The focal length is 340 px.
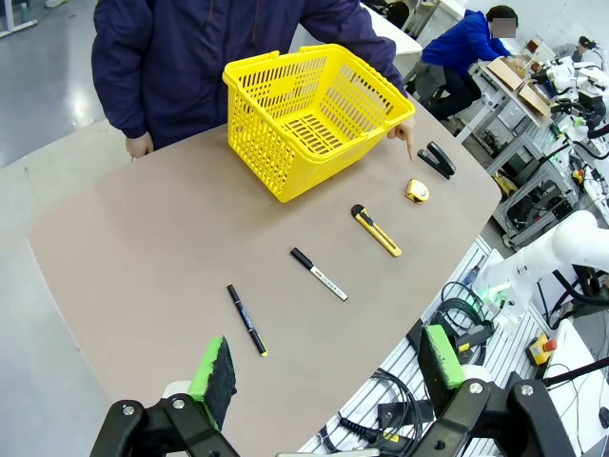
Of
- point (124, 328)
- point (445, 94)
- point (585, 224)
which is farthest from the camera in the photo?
point (445, 94)

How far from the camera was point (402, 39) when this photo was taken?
1.498 m

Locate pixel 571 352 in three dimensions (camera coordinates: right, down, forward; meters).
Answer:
(0.979, 0.398, 0.976)

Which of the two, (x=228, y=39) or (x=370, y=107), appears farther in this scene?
(x=370, y=107)

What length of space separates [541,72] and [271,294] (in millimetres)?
2920

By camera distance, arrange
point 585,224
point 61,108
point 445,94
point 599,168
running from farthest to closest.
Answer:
point 445,94
point 599,168
point 61,108
point 585,224

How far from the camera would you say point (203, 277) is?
55.8 cm

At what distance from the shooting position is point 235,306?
21.96 inches

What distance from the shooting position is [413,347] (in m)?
0.831

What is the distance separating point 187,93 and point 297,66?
240 millimetres

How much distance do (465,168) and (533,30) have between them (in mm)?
3223

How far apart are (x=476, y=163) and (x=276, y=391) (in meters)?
0.978

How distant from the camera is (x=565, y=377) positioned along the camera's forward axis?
525 mm

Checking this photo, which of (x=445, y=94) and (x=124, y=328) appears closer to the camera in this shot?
(x=124, y=328)

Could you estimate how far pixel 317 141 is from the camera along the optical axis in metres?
0.798

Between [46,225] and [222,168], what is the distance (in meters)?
0.363

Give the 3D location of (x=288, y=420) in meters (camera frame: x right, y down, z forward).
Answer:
(-0.032, 0.279, 0.502)

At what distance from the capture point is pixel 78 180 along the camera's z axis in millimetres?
1415

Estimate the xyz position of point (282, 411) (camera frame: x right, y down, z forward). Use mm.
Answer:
(-43, 265, 505)

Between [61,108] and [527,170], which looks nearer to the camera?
[61,108]

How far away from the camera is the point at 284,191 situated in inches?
25.07

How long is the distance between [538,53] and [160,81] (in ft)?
12.782

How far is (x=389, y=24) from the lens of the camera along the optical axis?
155.0 cm
